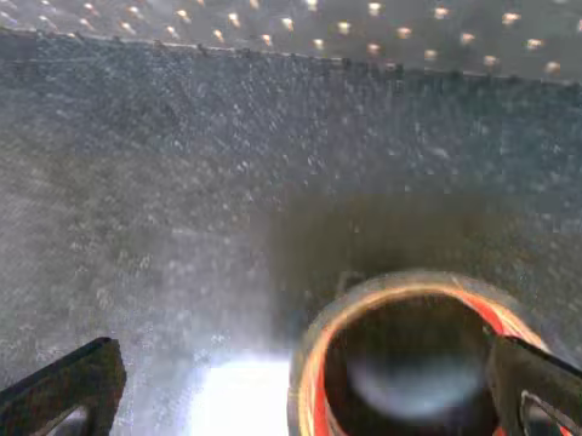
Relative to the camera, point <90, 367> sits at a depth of 8.3 centimeters.
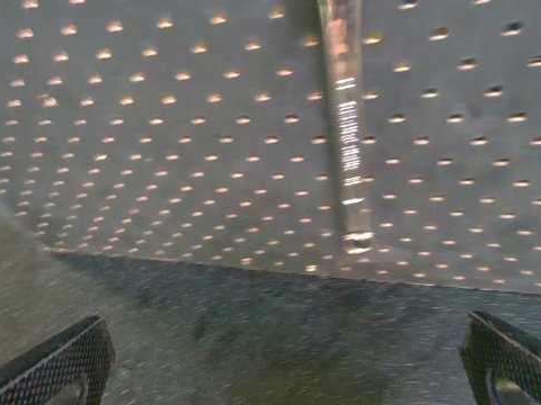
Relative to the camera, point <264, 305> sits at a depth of 27.8 centimeters.
